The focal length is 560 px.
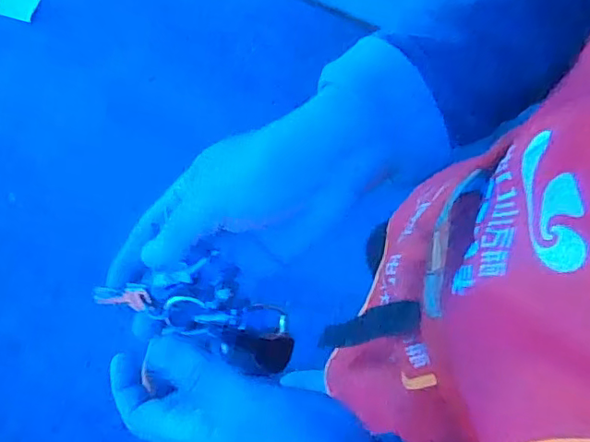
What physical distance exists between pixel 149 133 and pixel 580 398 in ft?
5.45

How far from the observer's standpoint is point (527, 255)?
10.01 inches

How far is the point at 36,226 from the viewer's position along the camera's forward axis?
1.56m

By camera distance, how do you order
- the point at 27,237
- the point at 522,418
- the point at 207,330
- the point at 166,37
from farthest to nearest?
the point at 166,37 > the point at 27,237 > the point at 207,330 > the point at 522,418

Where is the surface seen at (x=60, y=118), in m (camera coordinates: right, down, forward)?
(-0.720, -0.315, 1.665)

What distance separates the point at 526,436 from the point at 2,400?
1496 millimetres

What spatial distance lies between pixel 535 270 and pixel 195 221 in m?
0.17

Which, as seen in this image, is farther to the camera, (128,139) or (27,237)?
(128,139)

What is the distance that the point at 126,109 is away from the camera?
1.72 metres

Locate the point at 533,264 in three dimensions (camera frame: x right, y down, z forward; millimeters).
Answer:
(103, 19, 250)

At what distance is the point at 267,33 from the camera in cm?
173.5

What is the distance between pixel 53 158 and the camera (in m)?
1.63

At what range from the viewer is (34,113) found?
64.71 inches

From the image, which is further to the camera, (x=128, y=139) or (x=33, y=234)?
(x=128, y=139)

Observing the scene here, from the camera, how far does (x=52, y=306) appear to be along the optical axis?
1512 mm

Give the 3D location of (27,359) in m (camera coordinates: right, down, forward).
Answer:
(-0.720, 0.373, 1.450)

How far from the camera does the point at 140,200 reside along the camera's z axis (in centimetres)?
168.0

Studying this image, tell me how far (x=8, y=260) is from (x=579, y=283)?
157.5 cm

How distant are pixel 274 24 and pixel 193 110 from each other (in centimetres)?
36.7

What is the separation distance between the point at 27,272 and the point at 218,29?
0.92m

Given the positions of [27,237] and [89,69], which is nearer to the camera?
[27,237]

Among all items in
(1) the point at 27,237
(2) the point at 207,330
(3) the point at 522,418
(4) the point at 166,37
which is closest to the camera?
(3) the point at 522,418

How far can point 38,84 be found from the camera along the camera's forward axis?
1.67 metres
